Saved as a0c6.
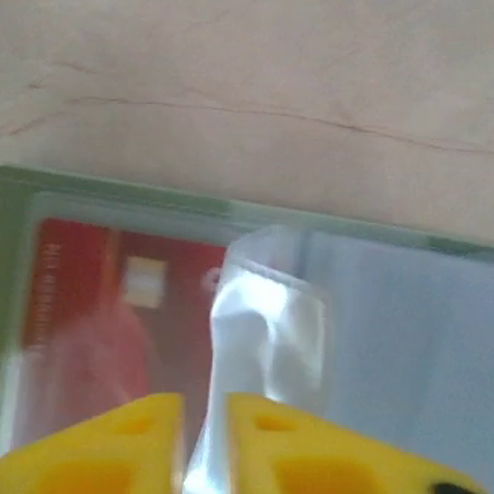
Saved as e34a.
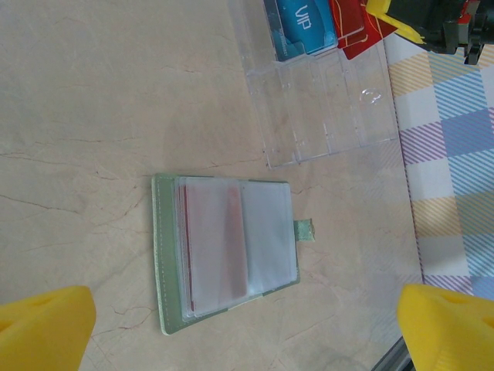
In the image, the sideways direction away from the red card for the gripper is left.
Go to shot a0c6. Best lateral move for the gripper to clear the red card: right.
